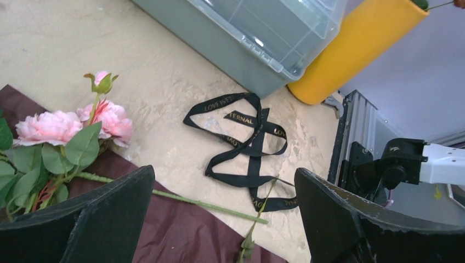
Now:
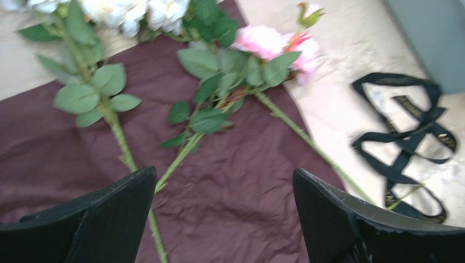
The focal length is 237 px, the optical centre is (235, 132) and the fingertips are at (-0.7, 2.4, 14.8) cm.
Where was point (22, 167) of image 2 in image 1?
out of view
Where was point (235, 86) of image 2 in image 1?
[37, 184]
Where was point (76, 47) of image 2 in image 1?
out of view
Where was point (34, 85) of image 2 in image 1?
out of view
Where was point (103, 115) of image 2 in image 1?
out of view
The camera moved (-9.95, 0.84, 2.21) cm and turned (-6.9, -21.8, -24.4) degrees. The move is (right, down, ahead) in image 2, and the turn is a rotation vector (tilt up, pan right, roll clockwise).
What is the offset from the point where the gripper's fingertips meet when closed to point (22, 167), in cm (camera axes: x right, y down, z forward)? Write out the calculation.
Match in image 1: out of view, so can't triangulate
Depth by eye ~ 24.8 cm
Right of the camera ~ -22.6 cm
Down from the camera ~ 3.8 cm
From the fingertips = (right, down, depth) - fingertips = (-22.6, 3.8, 24.8) - (-0.7, 2.4, 14.8) = (-21.9, 1.4, 10.0) cm
If I closed now, would that point be between the fingertips? no
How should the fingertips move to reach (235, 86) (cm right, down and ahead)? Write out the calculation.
Match in image 1: (37, 184)
Lens distortion: small
With the camera's turn undone = (37, 184) rotated by (6.9, 21.8, 24.4) degrees = (158, 96)
Parallax in x = 158 - 235 = -77 px
Pixels from centre = 158 - 235 = -77 px
Depth = (focal length * move right - pixels from centre * move ahead) / parallax = (237 * (-9.95) - (-77) * 2.21) / (-77) = (-2358.15 - (-170.17)) / (-77) = -2187.98 / (-77) = 28.4 cm
Right of the camera = (x - centre x) * depth / focal length = (235 - 235) * 28.4 / 237 = 0.0 cm
Down from the camera = (y - centre y) * depth / focal length = (86 - 132) * 28.4 / 237 = -5.5 cm
From the fingertips = (right, down, depth) - fingertips = (0.0, -5.5, 28.4) - (-0.7, 2.4, 14.8) = (0.7, -7.9, 13.6) cm
If I closed now, would that point be between the fingertips? no
